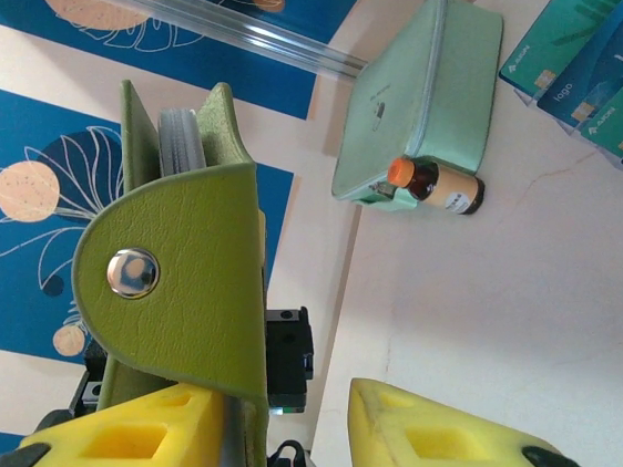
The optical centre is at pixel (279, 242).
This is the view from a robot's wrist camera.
1. what's the x/y/z offset of the pale round snap button from the fingertips in inches? camera axes: x right, y down, z forward
(-1.1, -1.1, -0.5)
